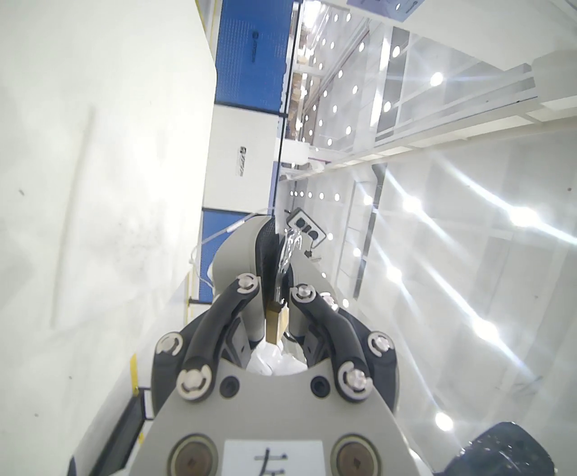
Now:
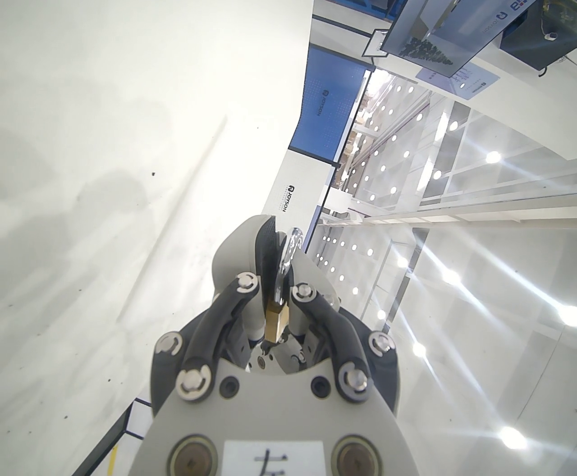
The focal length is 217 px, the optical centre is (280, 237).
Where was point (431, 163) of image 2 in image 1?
[380, 95]
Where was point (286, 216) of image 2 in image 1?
[245, 180]
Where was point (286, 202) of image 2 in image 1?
[241, 166]
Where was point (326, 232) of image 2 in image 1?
[292, 187]
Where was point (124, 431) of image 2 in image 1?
[144, 418]
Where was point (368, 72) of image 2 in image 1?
[296, 4]
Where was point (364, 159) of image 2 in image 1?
[314, 102]
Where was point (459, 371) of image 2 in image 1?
[430, 284]
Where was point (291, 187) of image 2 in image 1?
[243, 149]
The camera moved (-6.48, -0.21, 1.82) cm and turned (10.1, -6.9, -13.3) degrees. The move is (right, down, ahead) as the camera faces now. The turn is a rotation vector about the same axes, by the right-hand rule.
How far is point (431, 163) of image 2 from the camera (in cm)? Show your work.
In image 1: (380, 95)
Lens distortion: small
With the camera's turn undone = (380, 95) rotated by (-10.1, 6.9, 13.3) degrees = (429, 165)
Disparity in x = 429 − 431 = -2 px, too small to triangulate
Depth by eye ≈ 592.4 cm
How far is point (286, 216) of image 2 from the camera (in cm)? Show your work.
In image 1: (245, 180)
Lens distortion: small
With the camera's turn undone = (245, 180) rotated by (-10.1, 6.9, 13.3) degrees = (281, 216)
Disparity in x = 281 − 286 = -5 px, too small to triangulate
Depth by eye ≈ 303.3 cm
